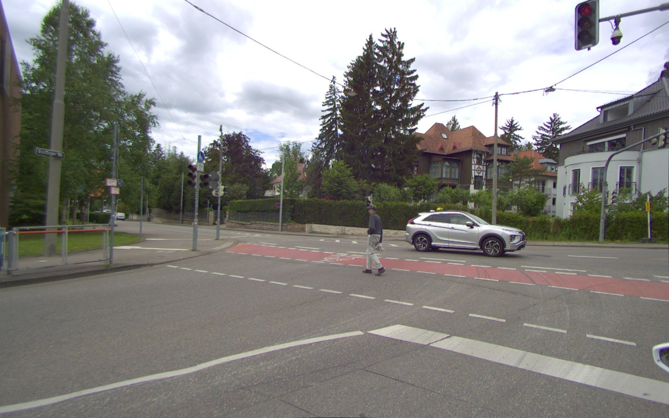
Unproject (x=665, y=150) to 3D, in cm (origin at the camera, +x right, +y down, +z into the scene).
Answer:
(2645, -472, 2762)

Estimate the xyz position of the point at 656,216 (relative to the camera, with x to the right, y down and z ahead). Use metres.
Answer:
(21.02, 0.32, 22.54)

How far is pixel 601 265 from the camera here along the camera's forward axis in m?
9.86

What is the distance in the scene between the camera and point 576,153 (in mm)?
32669

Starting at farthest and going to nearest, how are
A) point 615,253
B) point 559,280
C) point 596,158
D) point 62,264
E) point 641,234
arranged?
point 596,158, point 641,234, point 615,253, point 62,264, point 559,280

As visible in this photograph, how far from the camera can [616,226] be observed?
75.6 ft

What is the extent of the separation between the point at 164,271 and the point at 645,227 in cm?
2789

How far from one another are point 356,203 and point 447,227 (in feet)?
57.8

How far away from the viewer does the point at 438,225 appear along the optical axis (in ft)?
44.5

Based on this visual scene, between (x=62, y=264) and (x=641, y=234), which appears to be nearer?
(x=62, y=264)

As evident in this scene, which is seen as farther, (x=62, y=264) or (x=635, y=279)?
(x=62, y=264)

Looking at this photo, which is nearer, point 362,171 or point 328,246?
point 328,246

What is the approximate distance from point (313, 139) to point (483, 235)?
50.7 metres

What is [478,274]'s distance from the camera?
26.4 ft

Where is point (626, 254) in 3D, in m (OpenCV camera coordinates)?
(10.69, 1.53, 12.67)

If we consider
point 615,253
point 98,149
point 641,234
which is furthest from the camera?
point 641,234

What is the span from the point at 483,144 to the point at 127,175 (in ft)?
155

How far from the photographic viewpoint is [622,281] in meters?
7.47

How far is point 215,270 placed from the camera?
344 inches

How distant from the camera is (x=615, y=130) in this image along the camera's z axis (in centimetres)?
3221

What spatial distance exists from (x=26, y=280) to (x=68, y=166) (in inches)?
455

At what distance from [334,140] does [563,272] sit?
52114mm

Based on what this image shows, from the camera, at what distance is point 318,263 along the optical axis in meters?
9.69
